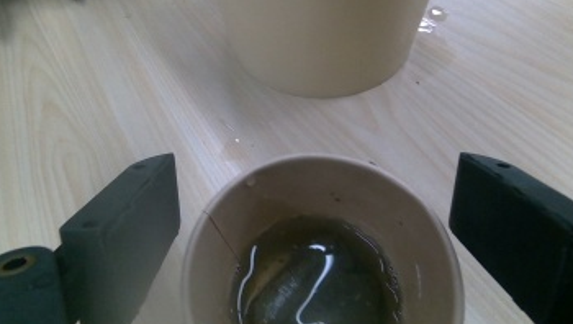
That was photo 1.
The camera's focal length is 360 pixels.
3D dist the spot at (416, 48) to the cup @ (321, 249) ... 7.2 inches.
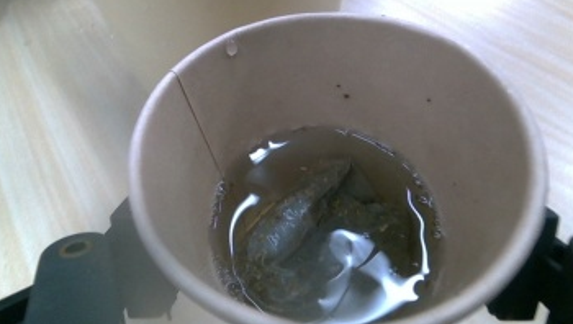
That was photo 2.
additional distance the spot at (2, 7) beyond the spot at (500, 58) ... 1.9 inches.
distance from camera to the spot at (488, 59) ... 9.4 inches.
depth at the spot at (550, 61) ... 9.4 inches.
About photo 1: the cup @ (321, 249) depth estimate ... 5.5 inches.
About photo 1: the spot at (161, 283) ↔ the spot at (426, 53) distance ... 8.9 inches.
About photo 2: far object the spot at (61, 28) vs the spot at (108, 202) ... The spot at (61, 28).
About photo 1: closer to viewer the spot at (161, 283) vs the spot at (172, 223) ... The spot at (172, 223).
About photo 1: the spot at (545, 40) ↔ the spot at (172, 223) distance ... 11.4 inches.
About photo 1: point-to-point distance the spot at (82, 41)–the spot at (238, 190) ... 9.4 inches.
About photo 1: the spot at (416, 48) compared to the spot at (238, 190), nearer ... The spot at (238, 190).
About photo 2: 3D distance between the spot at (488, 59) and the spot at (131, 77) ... 9.5 inches.
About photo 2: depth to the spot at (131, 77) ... 9.3 inches.
